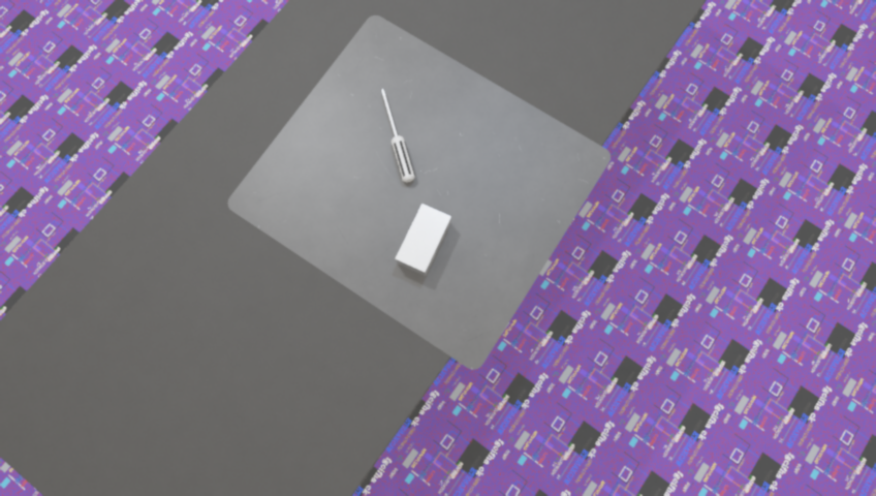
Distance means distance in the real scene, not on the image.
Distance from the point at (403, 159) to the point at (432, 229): 12.0 cm
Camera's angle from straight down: 13 deg
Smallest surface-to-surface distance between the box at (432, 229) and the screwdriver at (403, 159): 4.7 cm
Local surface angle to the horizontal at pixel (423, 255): 0 deg
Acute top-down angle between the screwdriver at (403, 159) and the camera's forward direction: 15 deg
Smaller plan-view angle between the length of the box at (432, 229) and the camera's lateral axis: 65 deg
